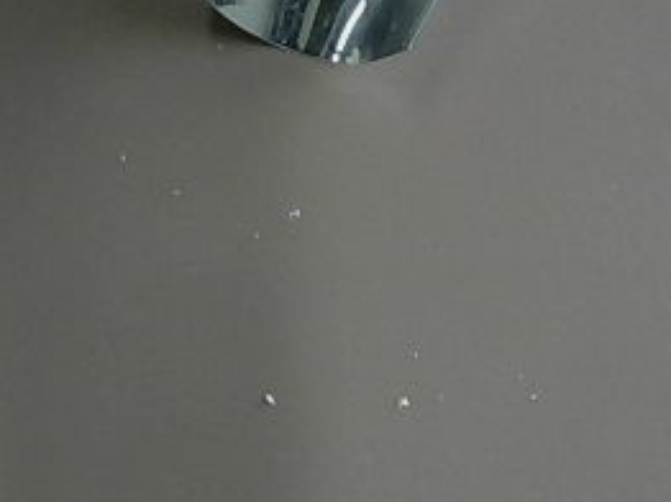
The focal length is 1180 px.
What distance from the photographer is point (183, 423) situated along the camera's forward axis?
1.199 feet

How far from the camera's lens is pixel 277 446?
0.363 meters

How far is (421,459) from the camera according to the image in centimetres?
35.8

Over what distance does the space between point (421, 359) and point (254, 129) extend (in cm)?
8.3

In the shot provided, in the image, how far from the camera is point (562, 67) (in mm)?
335

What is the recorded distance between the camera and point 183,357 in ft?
1.189

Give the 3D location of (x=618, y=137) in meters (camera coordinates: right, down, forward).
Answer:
(0.082, -0.033, 0.336)

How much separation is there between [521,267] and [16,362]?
15.2cm

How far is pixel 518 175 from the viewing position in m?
0.342

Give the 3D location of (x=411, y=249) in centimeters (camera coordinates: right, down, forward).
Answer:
(2.2, 0.0, 34.9)

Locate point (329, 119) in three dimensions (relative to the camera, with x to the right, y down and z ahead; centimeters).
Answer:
(-0.2, -3.8, 34.6)

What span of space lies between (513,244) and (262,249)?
74 millimetres

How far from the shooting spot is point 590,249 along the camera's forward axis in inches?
13.47

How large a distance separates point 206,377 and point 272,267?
38 millimetres

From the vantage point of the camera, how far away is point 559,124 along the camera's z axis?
1.108 feet

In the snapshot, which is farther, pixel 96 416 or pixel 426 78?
pixel 96 416

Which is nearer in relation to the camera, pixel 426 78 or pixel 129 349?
pixel 426 78

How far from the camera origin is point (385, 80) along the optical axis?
343 millimetres

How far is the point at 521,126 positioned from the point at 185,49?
101 mm
